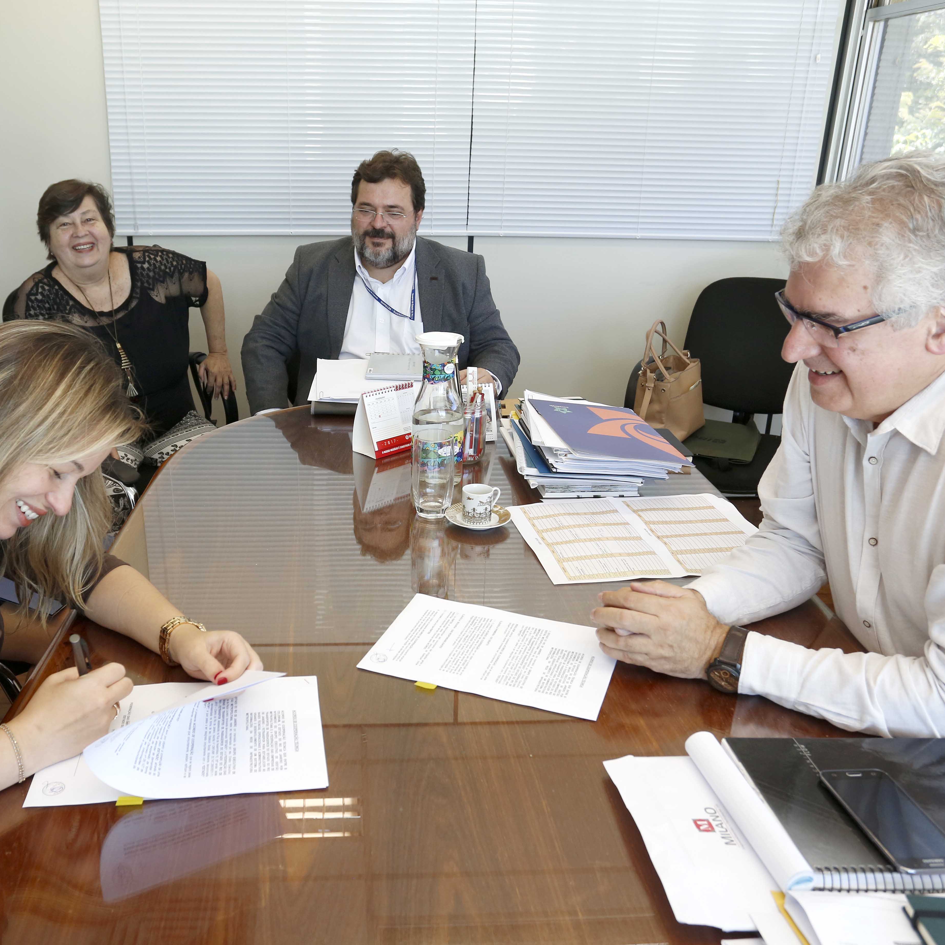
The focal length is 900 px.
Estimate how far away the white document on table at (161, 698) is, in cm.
98.1
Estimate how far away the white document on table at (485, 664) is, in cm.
119.8
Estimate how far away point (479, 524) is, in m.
1.643
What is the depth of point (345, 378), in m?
2.393
